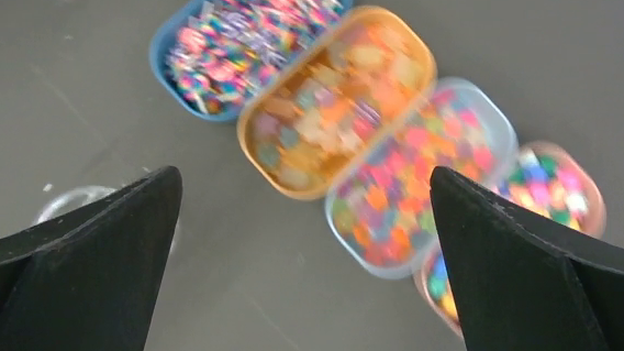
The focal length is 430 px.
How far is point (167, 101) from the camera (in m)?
0.414
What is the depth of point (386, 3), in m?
0.443
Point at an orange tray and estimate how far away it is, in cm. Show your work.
Location: (365, 15)
Endpoints: (262, 172), (412, 30)
Apparent size = √((412 − 262)² + (172 − 30)²) = 207 px
Physical size ≈ 19.4 cm
Distance from the camera = focal length × physical size / apparent size = 430 × 19.4 / 207 = 40.3 cm
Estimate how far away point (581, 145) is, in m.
0.443
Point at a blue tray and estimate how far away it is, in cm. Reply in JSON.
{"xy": [165, 37], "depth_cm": 38.9}
